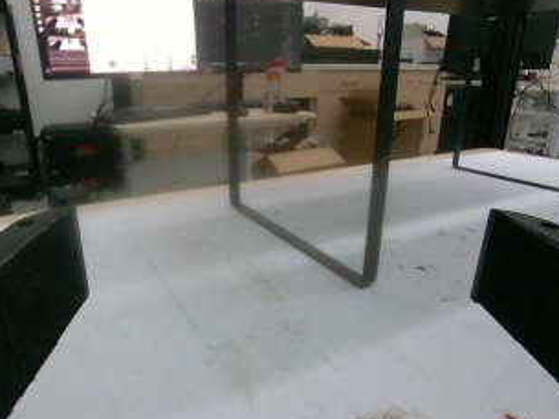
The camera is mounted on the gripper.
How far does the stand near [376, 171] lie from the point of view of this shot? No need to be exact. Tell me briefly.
Estimated at 0.24m.
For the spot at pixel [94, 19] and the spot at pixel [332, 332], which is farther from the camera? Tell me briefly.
The farther one is the spot at pixel [94, 19].
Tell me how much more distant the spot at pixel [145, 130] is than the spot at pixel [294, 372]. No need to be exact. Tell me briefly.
Approximately 1.10m.
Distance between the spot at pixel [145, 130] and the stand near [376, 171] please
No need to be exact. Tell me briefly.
roughly 1.19m
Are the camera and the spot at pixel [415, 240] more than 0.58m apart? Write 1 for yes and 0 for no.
0
